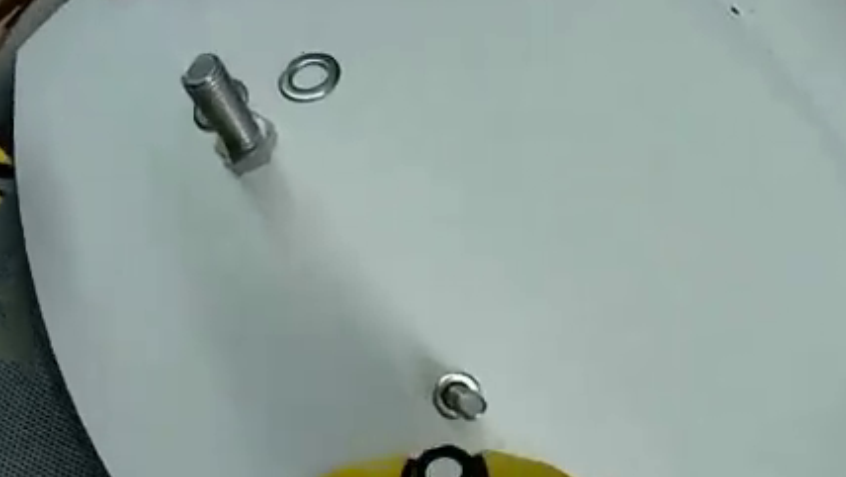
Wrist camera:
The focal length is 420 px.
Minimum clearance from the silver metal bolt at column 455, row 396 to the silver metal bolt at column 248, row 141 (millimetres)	138
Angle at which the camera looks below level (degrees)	72
